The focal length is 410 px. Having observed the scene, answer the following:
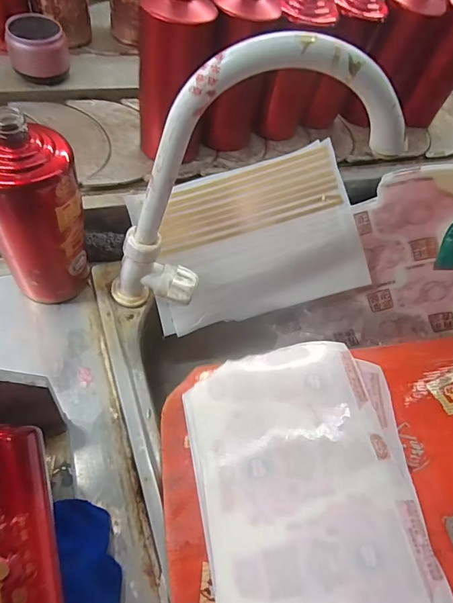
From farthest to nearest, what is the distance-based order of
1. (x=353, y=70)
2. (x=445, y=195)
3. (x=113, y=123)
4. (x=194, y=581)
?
(x=113, y=123) > (x=445, y=195) > (x=194, y=581) > (x=353, y=70)

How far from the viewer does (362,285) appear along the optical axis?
52.0 centimetres

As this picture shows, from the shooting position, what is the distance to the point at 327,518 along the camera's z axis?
1.161 ft

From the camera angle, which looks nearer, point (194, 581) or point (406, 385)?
point (194, 581)

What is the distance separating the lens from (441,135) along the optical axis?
69.1 centimetres

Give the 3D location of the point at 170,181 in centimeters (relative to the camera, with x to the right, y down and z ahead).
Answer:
(-4.6, -9.8, 33.7)

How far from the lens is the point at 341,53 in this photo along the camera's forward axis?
10.20 inches

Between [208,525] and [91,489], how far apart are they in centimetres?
10.4

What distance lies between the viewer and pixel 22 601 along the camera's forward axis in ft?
0.726

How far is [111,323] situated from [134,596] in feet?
0.803

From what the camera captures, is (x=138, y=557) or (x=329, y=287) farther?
(x=329, y=287)

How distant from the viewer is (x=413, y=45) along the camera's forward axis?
1.898 ft

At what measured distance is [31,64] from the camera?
0.553m

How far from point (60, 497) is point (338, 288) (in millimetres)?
377

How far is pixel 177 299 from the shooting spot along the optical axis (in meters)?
0.432

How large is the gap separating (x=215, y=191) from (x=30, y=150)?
0.723ft

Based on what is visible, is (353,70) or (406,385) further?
(406,385)

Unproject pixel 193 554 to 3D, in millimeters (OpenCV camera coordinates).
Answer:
(-26, 200, 326)

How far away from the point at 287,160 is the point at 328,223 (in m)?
0.090

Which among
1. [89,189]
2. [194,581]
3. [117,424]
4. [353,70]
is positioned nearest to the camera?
[353,70]

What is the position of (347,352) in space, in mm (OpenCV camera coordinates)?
(135, 57, 462)

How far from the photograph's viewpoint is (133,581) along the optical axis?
32.3 centimetres

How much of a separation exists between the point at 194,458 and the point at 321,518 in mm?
120
